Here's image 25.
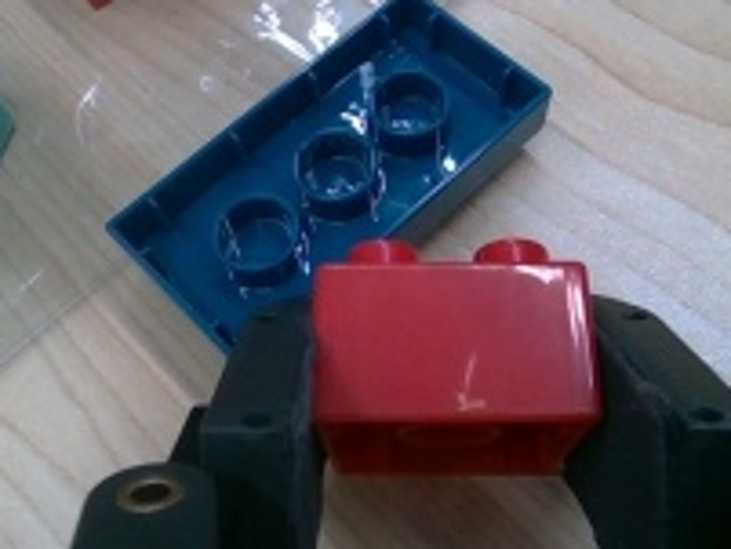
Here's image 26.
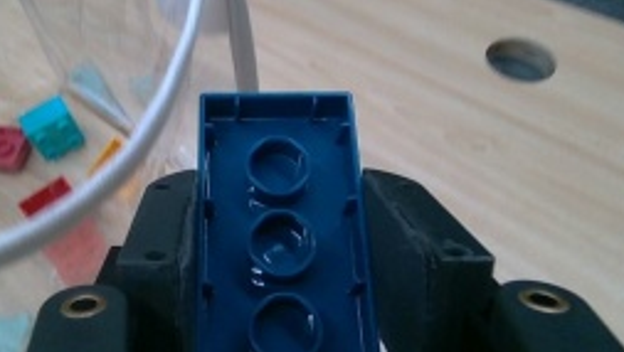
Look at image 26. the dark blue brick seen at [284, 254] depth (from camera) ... 94 millimetres
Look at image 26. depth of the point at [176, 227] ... 78 millimetres
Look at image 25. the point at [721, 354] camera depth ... 117 millimetres
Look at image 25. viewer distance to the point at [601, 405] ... 76 millimetres
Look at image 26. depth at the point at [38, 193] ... 300 millimetres
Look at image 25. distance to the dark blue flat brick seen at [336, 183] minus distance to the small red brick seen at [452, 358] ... 48 millimetres
